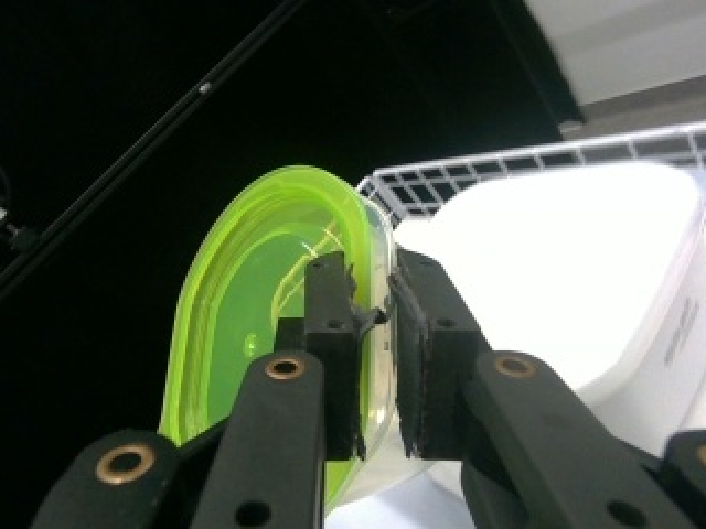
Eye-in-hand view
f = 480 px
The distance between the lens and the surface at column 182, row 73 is 107.1 cm.
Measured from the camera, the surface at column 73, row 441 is 103.4 cm away.
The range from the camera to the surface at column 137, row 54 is 101.7 cm.
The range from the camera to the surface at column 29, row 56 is 91.3 cm.
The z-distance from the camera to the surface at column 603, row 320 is 16.2 cm.
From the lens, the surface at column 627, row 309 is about 16.0 cm away.
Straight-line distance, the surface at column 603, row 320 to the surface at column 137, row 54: 112.5 cm.
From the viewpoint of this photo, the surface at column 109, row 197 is 101.2 cm away.
